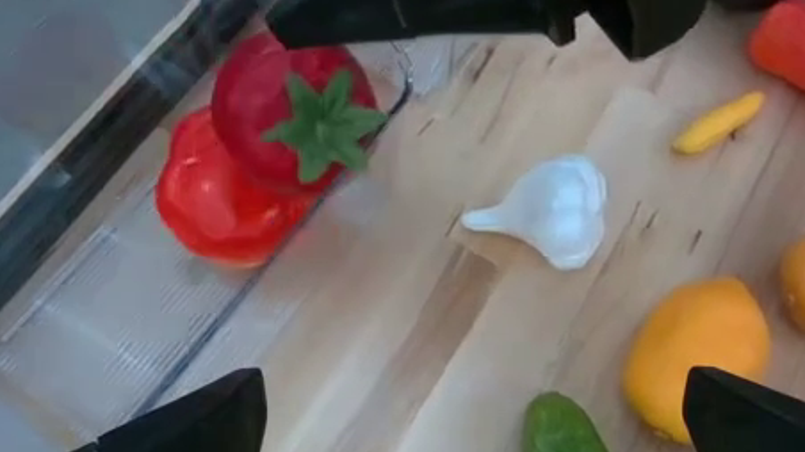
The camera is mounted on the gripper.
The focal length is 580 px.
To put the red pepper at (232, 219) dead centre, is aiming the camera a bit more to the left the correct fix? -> yes
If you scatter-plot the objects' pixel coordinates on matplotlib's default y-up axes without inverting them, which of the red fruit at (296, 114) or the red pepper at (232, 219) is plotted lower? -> the red fruit
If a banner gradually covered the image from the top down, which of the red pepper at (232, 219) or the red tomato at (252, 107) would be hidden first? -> the red tomato
